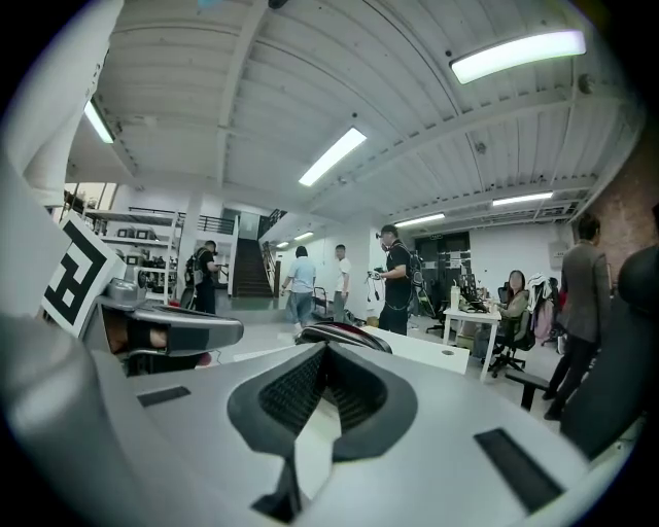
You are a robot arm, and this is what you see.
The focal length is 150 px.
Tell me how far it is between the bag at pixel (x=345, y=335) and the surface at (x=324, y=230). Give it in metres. The vector from the bag at pixel (x=345, y=335) to the surface at (x=324, y=230) has a length of 4.77 m.
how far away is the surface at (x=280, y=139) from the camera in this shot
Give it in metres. The surface at (x=280, y=139) sits 1.65 m from the camera.
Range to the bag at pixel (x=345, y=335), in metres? From where the picture was taken, the bag at pixel (x=345, y=335) is about 0.32 m away.
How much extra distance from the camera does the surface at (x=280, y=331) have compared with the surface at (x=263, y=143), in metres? The difference in camera distance, the surface at (x=280, y=331) minus the surface at (x=263, y=143), is 1.01 m.
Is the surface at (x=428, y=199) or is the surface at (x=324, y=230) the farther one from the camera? Ranking the surface at (x=428, y=199) and the surface at (x=324, y=230) by depth, the farther comes out as the surface at (x=324, y=230).
